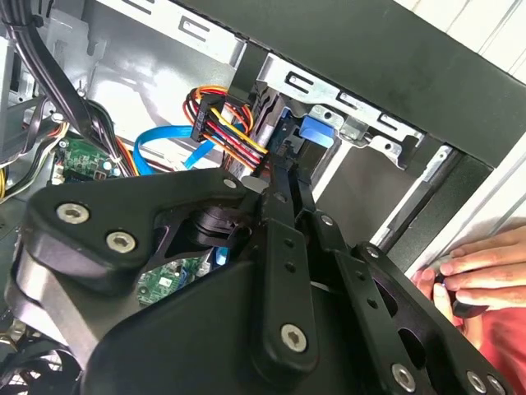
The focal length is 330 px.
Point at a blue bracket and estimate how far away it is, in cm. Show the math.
Location: (320, 132)
Edges: (301, 125), (334, 138)
Size in pixels = √((334 − 301)² + (138 − 125)²) = 35 px
Physical size ≈ 1.7 cm
Distance = focal length × physical size / size in pixels = 330 × 1.7 / 35 = 16.0 cm
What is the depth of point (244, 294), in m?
0.077
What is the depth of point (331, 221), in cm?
12.8
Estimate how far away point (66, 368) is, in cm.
34.5
